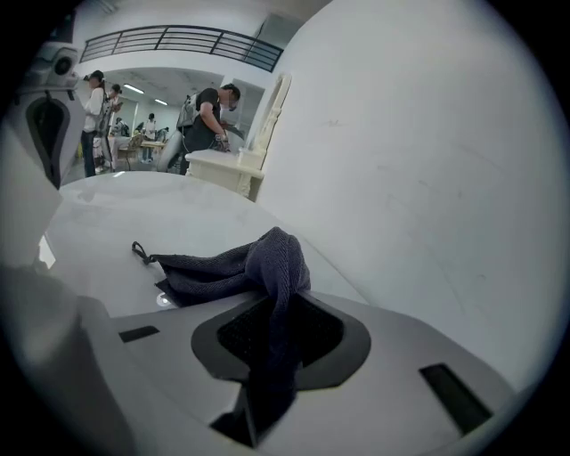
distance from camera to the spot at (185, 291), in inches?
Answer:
The camera is 3.9 in from the spot at (185, 291).
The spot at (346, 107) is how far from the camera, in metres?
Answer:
Roughly 0.242 m from the viewpoint.
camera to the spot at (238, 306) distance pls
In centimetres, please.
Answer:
It's roughly 7.3 cm from the lens.
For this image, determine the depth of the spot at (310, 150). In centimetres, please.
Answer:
Somewhere near 37.0 cm.
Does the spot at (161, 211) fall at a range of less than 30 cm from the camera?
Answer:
Yes.
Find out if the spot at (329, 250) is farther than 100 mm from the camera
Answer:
Yes.
